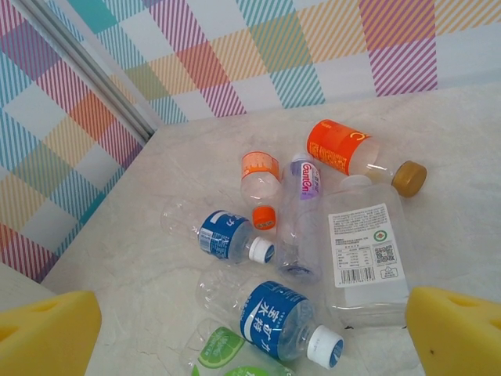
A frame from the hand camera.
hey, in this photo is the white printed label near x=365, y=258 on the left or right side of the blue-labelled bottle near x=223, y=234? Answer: right
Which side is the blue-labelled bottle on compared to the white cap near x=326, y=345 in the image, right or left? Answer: left
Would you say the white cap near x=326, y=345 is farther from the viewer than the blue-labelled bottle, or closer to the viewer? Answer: closer
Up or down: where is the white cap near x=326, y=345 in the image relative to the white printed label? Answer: down
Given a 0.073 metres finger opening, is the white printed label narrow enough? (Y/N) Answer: Y
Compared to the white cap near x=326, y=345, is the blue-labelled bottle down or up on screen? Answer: up
